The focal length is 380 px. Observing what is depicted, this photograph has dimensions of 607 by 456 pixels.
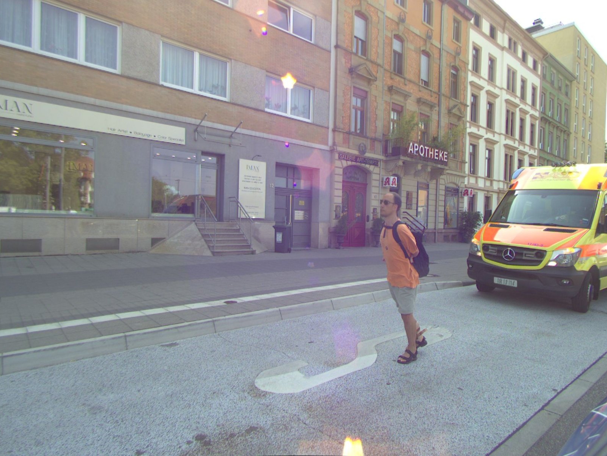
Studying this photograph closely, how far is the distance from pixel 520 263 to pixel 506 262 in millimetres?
232

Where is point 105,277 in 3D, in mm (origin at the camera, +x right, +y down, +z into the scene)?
(-4019, 955, 7619)

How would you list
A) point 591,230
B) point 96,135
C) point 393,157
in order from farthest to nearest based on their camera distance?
point 393,157, point 96,135, point 591,230

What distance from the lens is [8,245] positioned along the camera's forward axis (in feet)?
33.0

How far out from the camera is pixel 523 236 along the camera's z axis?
6.67m

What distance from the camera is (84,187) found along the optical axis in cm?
1284

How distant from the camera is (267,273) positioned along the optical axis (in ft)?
29.0

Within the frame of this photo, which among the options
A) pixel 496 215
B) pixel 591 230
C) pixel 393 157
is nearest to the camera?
pixel 591 230

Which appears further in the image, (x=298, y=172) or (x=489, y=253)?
(x=298, y=172)

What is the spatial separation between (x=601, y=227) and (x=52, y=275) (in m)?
10.3

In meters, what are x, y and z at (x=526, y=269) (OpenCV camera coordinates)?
(3.84, 0.68, 6.53)

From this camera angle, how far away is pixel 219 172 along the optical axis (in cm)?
1431

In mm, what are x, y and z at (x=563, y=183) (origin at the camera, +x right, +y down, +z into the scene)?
(5088, -840, 7398)

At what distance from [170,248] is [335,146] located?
8895mm

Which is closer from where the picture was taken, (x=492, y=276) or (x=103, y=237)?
(x=492, y=276)

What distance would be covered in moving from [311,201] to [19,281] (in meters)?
12.4

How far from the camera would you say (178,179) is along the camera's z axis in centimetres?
1858

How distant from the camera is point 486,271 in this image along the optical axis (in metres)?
7.05

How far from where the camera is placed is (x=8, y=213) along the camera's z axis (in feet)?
32.9

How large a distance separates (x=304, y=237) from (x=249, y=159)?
4.61 m

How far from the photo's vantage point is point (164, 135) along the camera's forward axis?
12.6 meters

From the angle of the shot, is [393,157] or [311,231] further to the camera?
[393,157]

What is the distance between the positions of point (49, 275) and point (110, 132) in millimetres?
5577
